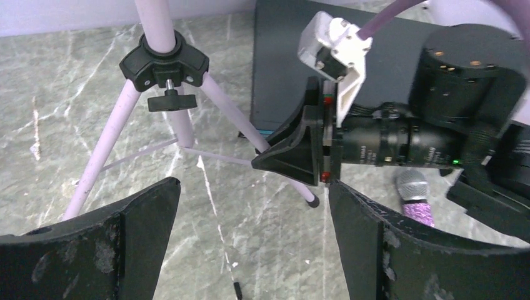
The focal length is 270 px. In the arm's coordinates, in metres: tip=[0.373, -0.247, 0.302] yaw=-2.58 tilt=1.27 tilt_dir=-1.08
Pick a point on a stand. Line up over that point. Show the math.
Stand: at (164, 64)
Spot straight below the gripper: (219, 229)
Offset right in the image ≈ -0.061 m
Offset up in the image ≈ 0.088 m
Image right, in the arm's axes = (cos(yaw), sin(yaw)) = (cos(-2.58), sin(-2.58)) = (-0.846, -0.533)
Image up, in the arm's axes = (-sin(yaw), cos(yaw)) = (0.533, -0.846)
Move = offset right × image right + offset up × image up = -0.061 × (-0.846, -0.533) + 0.088 × (0.533, -0.846) = (0.099, -0.042) m
Target = tip + move = (0.373, -0.247) + (0.099, -0.042) = (0.472, -0.289) m
Length of the move = √(0.099² + (-0.042)²) = 0.108 m
Already lined up (within 0.02 m)? 0.108 ≥ 0.02, so no
